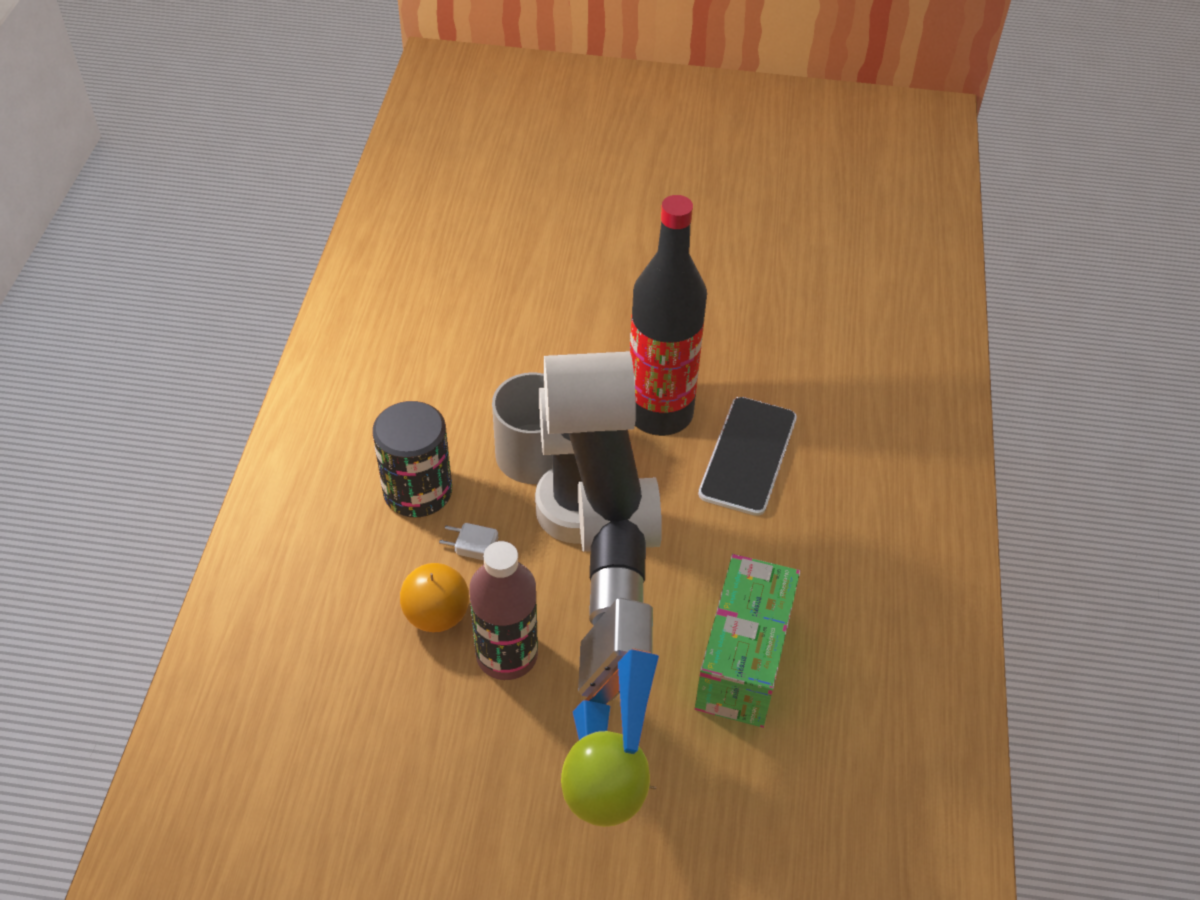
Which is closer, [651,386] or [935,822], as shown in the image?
[935,822]

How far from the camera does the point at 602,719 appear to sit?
3.929ft

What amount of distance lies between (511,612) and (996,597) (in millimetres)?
510

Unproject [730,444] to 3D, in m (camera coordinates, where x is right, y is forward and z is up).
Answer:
(0.144, 1.496, 0.006)

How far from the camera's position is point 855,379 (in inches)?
61.85

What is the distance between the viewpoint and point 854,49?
1889mm

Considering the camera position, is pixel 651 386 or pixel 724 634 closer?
pixel 724 634

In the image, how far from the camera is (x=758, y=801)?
1.24 meters

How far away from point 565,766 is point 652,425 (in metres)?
0.49

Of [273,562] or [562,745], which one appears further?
[273,562]

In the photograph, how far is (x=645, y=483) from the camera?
49.79 inches

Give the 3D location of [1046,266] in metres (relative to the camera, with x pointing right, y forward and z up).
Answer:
(0.887, 2.702, 0.365)

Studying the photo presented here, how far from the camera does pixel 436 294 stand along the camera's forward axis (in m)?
1.65

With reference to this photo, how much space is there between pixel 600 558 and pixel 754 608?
0.16m

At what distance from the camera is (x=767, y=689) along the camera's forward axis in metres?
1.23

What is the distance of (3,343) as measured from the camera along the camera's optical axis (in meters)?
2.52

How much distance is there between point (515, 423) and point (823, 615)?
0.40 metres
